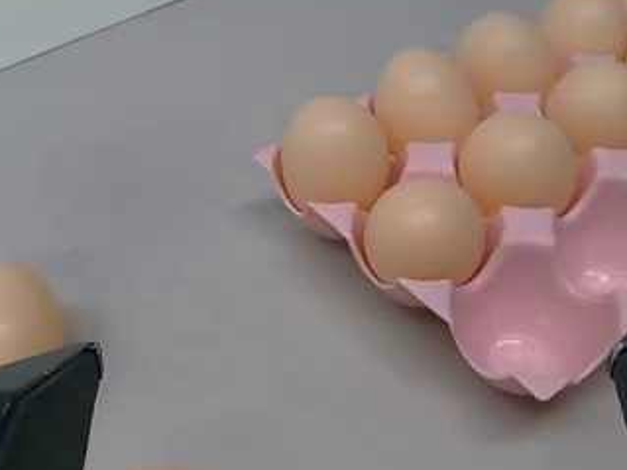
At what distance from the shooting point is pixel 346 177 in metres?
0.26

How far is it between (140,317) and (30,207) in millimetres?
75

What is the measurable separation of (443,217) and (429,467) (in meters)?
0.07

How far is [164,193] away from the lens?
30.1cm

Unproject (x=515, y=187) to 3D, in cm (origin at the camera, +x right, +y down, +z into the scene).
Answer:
(6.4, -1.4, 25.2)

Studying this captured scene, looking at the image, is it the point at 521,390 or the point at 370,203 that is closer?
the point at 521,390

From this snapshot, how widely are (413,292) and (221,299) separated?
7.0 centimetres

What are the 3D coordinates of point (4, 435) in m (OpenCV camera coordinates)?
(-0.028, 0.018, 0.068)

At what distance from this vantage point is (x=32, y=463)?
7.2 centimetres

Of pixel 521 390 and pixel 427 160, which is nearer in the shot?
pixel 521 390

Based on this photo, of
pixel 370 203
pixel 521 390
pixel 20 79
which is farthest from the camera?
pixel 20 79

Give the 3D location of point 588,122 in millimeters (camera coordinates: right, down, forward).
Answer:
(93, -38, 273)

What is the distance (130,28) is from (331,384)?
0.783ft

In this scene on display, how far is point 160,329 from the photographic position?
9.88 inches

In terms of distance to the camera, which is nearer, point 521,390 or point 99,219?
point 521,390

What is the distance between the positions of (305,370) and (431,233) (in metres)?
0.06

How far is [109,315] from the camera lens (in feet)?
0.83

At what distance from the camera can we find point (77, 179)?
30.7 centimetres

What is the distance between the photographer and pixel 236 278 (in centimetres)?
27.0

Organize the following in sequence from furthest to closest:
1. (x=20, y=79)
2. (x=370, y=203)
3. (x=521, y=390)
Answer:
(x=20, y=79) > (x=370, y=203) > (x=521, y=390)

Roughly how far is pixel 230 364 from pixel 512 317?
9.0 centimetres

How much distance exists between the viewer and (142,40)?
1.273ft

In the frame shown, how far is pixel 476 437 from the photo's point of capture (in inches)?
8.75
